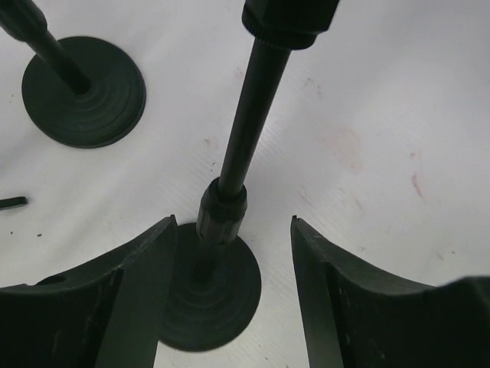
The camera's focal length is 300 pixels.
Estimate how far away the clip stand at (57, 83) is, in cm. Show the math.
Real size: about 9.5 cm
Endpoints: (36, 123), (82, 37)
Size in the image = sqrt((82 - 36)^2 + (123 - 37)^2) = 98 px
Distance = focal length * real size / size in the image = 300 * 9.5 / 98 = 29.1 cm
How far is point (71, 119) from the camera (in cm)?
27.7
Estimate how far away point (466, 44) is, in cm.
37.2
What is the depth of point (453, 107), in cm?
35.8
